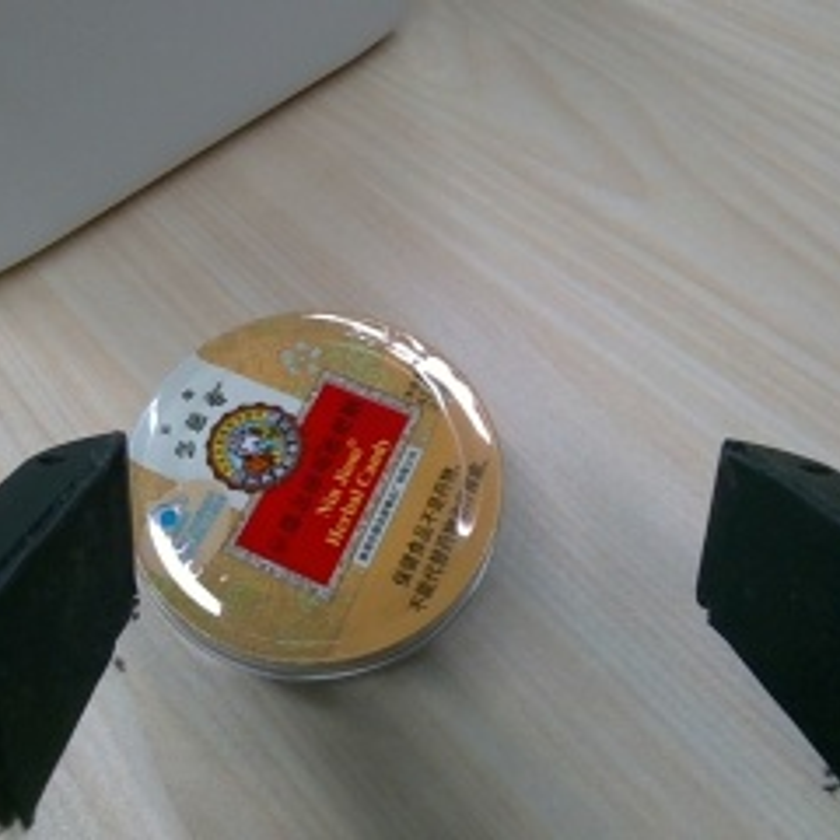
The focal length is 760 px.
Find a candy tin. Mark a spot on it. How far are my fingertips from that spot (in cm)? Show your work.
Where the fingertips would meet: at (402, 464), depth ≈ 11.2 cm
Candy tin: at (313, 488), depth ≈ 13.7 cm
Ahead = object depth − fingertip depth = 13.7 − 11.2 = 2.5 cm
Right of the fingertips ≈ -1.4 cm
Down from the fingertips ≈ 0.6 cm
Straight-line distance = √(ahead² + right² + down²) = √(2.5² + (-1.4)² + 0.6²) = 2.9 cm
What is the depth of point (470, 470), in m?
0.14
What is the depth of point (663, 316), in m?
0.18
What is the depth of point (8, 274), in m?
0.19
